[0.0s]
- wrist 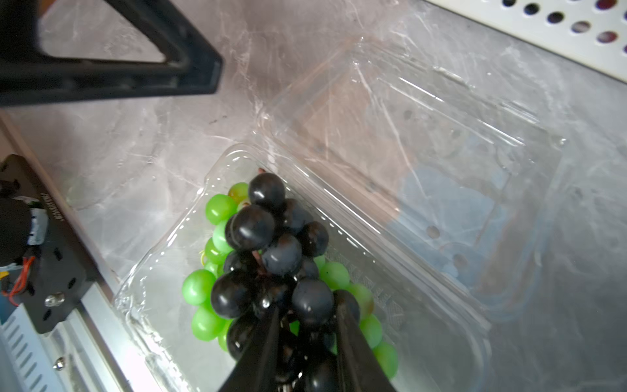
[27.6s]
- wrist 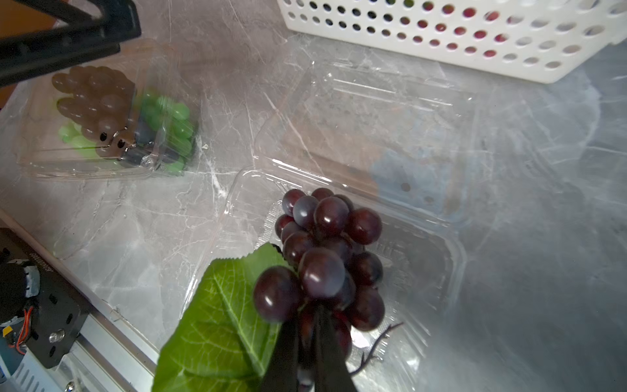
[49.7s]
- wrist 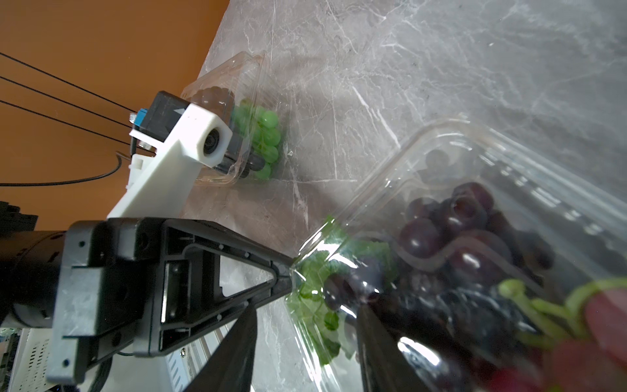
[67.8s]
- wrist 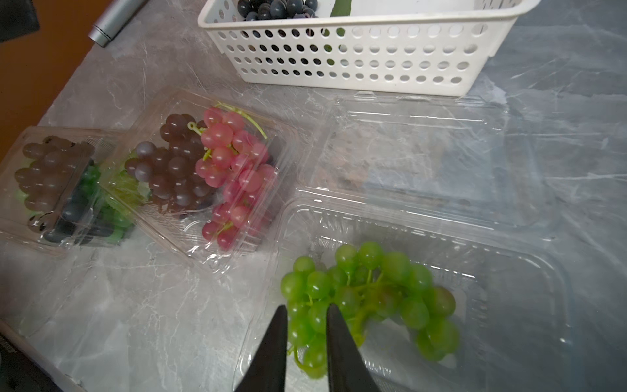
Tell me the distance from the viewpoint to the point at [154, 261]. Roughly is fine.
251 millimetres.
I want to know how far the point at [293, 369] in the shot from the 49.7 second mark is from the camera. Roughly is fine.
189 millimetres.
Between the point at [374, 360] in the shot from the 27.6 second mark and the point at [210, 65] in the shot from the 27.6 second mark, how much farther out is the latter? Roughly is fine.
102 millimetres.
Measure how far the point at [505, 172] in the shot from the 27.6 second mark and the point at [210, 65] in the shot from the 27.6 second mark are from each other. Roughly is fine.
342 millimetres.
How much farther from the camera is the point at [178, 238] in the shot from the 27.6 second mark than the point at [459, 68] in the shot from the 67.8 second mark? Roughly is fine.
59 millimetres.
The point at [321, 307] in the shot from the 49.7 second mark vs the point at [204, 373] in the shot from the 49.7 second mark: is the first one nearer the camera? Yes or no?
No.
